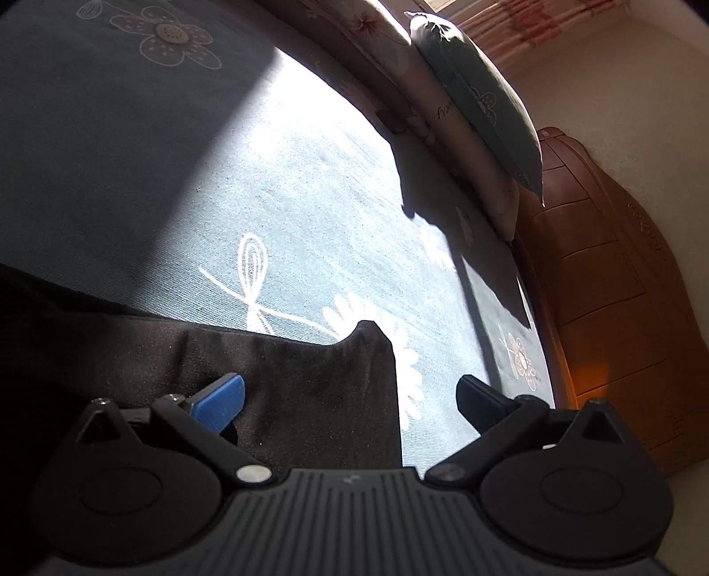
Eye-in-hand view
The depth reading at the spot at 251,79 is 36.0 cm.
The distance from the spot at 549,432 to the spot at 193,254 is 22.2 cm.
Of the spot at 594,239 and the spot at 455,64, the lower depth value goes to the spot at 455,64.
